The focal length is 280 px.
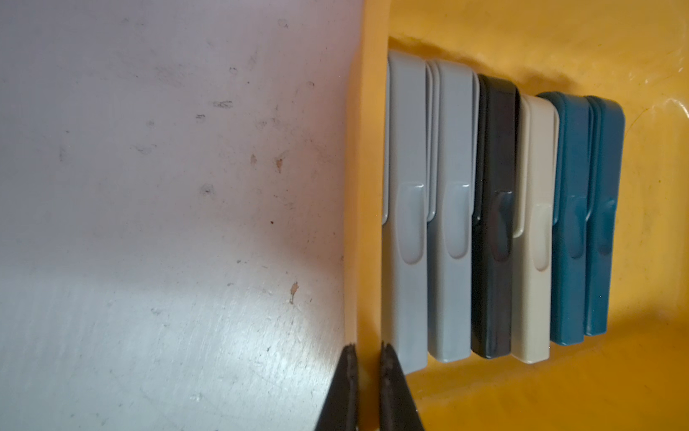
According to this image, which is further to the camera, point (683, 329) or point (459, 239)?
point (683, 329)

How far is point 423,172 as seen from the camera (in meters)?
0.13

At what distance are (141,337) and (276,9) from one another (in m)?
0.15

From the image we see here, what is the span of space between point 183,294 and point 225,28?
0.379ft

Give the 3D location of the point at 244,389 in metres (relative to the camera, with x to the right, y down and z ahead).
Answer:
(-0.050, 0.082, 0.149)

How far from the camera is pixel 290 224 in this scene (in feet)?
0.48

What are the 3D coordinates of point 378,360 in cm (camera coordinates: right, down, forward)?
(1.1, 4.1, 8.7)

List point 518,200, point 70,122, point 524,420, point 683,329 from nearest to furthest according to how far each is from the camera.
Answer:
point 70,122 → point 518,200 → point 524,420 → point 683,329

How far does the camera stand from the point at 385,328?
0.411 ft

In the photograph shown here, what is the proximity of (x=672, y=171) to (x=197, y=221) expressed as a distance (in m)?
0.36

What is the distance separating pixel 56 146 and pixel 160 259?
5.6 centimetres

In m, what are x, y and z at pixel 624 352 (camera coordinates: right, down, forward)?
(0.218, 0.099, 0.206)

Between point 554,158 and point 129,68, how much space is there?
0.21 meters

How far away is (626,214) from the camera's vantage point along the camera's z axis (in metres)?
0.21

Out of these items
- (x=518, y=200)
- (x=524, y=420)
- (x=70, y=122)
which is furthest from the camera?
(x=524, y=420)

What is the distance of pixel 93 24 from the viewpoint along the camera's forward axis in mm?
117

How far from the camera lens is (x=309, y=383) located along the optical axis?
159mm

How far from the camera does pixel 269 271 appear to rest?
14.6 centimetres

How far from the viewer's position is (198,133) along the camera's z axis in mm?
131

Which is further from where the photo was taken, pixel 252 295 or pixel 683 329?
pixel 683 329

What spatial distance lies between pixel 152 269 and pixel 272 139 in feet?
0.25

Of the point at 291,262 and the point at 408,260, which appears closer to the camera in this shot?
the point at 408,260

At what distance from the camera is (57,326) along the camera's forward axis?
12.5cm
